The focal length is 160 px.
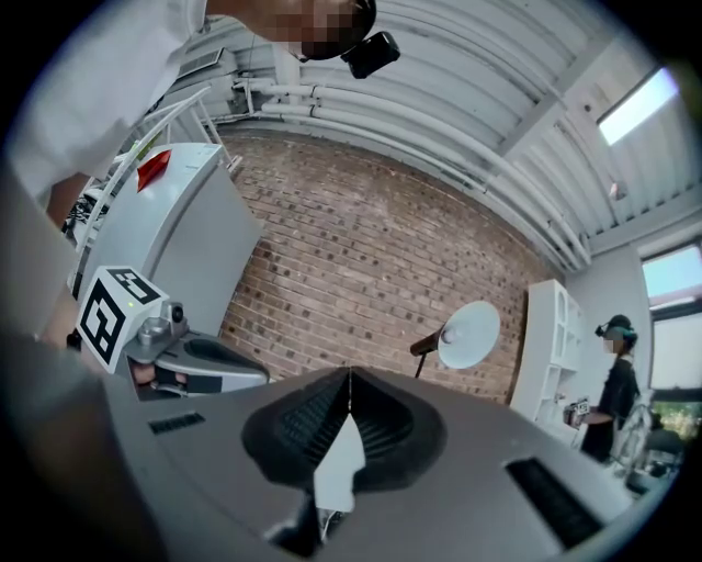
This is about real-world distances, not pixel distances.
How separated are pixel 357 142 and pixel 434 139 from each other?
25.09 inches

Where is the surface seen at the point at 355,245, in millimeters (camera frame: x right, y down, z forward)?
(21, -217, 976)

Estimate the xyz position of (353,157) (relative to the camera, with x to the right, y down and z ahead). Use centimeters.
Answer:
(1.1, -99.8, 114.6)

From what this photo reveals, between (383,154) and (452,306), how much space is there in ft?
4.386

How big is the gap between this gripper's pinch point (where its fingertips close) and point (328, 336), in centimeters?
78.9

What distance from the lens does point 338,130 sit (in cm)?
105.6

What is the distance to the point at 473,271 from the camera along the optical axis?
3.458 ft

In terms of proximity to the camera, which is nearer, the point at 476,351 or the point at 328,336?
the point at 476,351

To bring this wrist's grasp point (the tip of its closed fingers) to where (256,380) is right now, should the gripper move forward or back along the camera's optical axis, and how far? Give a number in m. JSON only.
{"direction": "forward", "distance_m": 0.029}

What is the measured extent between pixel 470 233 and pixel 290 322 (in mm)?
1439

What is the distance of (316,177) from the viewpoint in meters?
1.056

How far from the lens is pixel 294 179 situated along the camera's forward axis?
1033mm

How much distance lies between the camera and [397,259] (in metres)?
0.991

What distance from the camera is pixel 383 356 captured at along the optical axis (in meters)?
0.861

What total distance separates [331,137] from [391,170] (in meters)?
0.615

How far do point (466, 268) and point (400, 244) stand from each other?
0.536 m

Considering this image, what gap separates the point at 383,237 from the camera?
1011mm

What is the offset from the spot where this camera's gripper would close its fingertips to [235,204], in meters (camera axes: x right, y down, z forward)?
(-0.469, -0.365, 0.446)

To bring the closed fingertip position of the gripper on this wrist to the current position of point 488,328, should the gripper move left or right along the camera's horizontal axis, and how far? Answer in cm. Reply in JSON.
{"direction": "right", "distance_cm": 29.8}

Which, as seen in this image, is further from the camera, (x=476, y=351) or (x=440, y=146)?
(x=440, y=146)

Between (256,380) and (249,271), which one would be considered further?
(249,271)

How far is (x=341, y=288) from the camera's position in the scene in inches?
35.88

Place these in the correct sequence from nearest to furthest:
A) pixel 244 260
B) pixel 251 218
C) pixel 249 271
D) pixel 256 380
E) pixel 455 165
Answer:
1. pixel 256 380
2. pixel 251 218
3. pixel 244 260
4. pixel 249 271
5. pixel 455 165

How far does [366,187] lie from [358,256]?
547 mm

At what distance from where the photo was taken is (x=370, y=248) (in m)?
0.983

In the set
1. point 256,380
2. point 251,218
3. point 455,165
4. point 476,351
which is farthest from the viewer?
point 455,165

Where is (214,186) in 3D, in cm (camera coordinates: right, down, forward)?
(-46.1, -31.9, 41.0)
